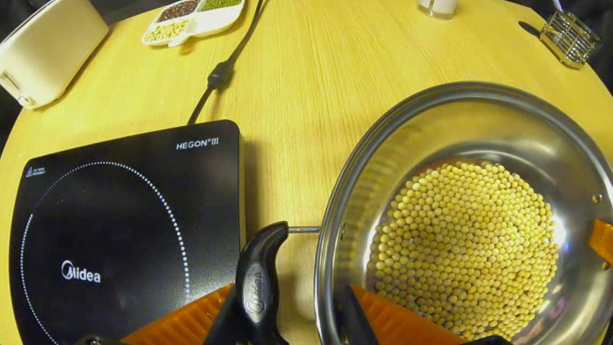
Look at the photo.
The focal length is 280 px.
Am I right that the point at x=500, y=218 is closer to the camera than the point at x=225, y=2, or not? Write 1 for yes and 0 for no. 1
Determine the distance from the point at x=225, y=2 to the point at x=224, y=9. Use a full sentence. In the real scene, the point at x=225, y=2 and the point at x=224, y=9 are separated by 1.3 inches, point to point.
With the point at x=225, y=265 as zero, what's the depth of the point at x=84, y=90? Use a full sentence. The point at x=84, y=90 is more remote from the camera than the point at x=225, y=265 by 5.9 inches.
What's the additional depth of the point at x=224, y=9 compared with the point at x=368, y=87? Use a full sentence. Relative to the camera, the point at x=224, y=9 is deeper than the point at x=368, y=87 by 2.6 inches.
